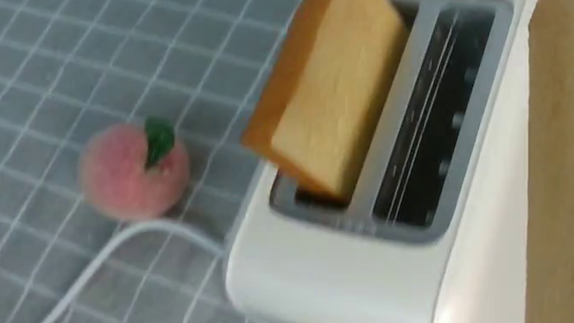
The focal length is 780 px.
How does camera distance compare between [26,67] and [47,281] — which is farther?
[26,67]

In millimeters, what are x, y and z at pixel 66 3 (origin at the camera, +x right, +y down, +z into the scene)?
(-211, -153, 771)

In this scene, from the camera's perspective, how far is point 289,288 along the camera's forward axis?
36.5 cm

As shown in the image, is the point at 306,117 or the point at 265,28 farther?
the point at 265,28

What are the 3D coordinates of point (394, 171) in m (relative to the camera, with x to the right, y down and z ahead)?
(0.051, 0.005, 0.371)

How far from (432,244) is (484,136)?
0.057 meters

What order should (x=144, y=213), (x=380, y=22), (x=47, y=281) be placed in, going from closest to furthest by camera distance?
(x=380, y=22) → (x=144, y=213) → (x=47, y=281)

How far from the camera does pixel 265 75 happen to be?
636mm

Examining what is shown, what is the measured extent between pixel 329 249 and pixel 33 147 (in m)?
0.417

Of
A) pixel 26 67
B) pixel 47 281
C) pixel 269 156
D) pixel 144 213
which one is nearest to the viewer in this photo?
pixel 269 156

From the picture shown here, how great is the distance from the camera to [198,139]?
632 mm

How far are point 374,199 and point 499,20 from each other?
112 millimetres

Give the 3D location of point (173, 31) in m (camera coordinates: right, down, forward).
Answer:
(-0.100, -0.115, 0.699)

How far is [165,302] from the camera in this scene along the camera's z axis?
57.5 cm

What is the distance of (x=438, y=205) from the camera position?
0.350m

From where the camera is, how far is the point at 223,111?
2.084 ft

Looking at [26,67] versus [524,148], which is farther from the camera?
[26,67]

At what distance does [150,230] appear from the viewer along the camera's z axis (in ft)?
2.001

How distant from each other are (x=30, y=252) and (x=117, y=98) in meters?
0.144

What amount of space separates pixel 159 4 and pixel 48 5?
0.128 m

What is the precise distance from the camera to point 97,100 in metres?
0.696

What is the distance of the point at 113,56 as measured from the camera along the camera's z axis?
0.712 metres

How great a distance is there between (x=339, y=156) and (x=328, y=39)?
0.057 meters
